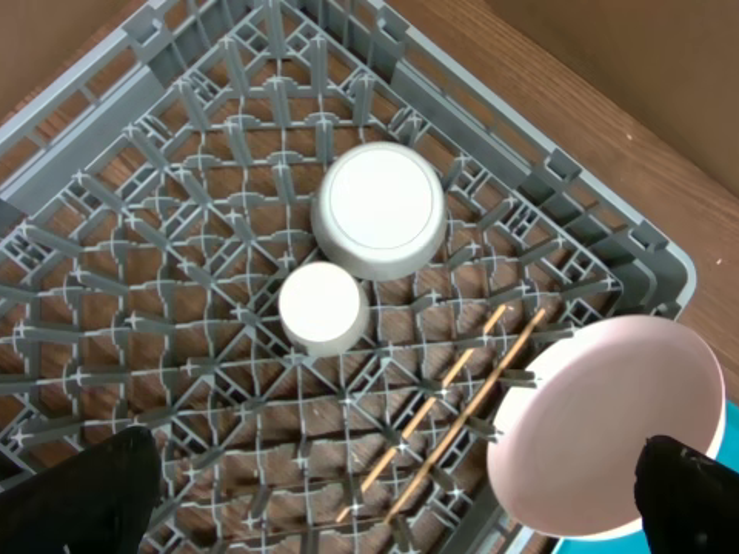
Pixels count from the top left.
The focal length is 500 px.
In order to align with the thin wooden chopstick at x=499, y=313, should the arm translate left or right? Answer in JSON.
=> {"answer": "right"}
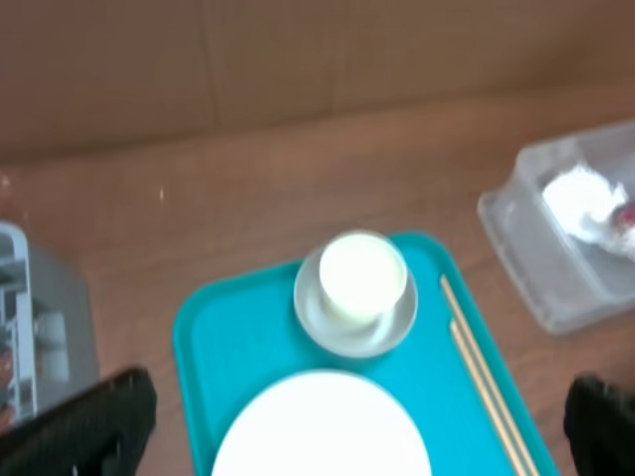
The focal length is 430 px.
In order to align with the white plate at x=324, y=425, should the arm translate left or right? Answer in JSON.
=> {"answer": "left"}
